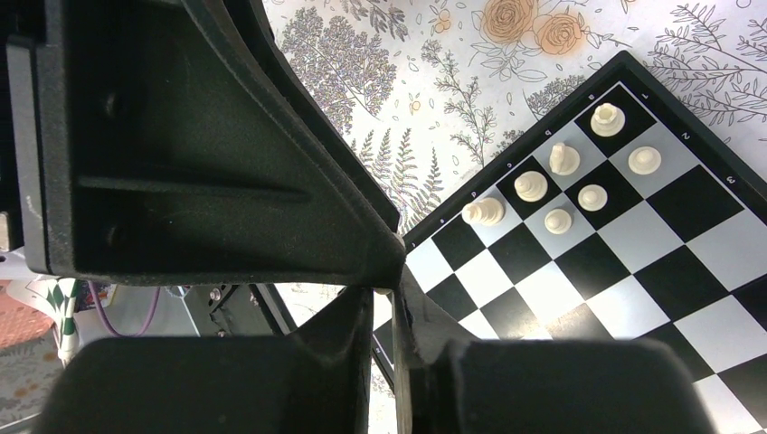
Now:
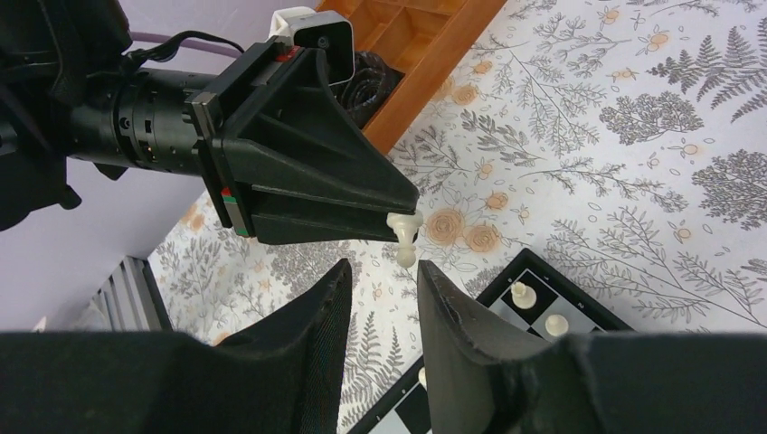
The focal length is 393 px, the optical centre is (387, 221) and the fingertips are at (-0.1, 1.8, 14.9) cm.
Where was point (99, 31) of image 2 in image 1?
out of view
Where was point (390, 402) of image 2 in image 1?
[427, 230]
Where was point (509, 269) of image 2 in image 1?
[593, 82]
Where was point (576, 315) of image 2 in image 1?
[676, 148]
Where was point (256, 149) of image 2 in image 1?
out of view
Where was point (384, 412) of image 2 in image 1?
[421, 239]
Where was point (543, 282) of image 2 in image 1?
[638, 101]
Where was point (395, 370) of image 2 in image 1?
[434, 195]
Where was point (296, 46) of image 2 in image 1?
out of view
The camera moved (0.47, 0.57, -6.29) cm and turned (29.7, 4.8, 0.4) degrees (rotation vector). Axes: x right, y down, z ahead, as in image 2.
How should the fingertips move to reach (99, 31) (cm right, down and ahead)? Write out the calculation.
Same point in image 1: out of view, so can't triangulate
Depth: about 17.7 cm
Right of the camera: about -13.2 cm
Down from the camera: about -8.7 cm
From the fingertips = (right, down, depth) - fingertips = (-13.2, -8.7, 17.7) - (-0.1, 1.8, 14.9) = (-13.1, -10.5, 2.8) cm
Is that point where the fingertips would close? no
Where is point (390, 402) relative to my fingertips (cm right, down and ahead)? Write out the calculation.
Same point in image 1: (427, 230)
Lens distortion: small
With the camera's turn undone = (427, 230) rotated by (-29.7, -4.8, -0.4) degrees = (398, 456)
Disparity in y = 456 - 402 = 54 px
Pixels from centre = 456 - 221 = 235 px
Depth = (focal length * move down - pixels from centre * move ahead) / disparity = (393 * 0.57 - 235 * (-6.29)) / 54 = (224.01 - (-1478.15)) / 54 = 1702.16 / 54 = 31.5 cm
Right of the camera: about 0.2 cm
Down from the camera: about 14.7 cm
From the fingertips = (right, down, depth) - fingertips = (0.2, 14.7, 31.5) - (-0.1, 1.8, 14.9) = (0.3, 12.9, 16.6) cm
Is that point where the fingertips would close? no
